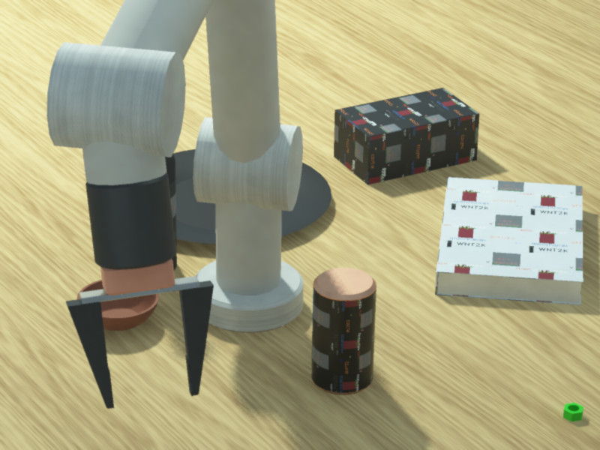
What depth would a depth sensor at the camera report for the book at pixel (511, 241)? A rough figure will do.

242 centimeters

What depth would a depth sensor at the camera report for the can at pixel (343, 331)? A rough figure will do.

214 centimeters

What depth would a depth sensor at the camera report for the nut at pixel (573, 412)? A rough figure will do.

214 centimeters

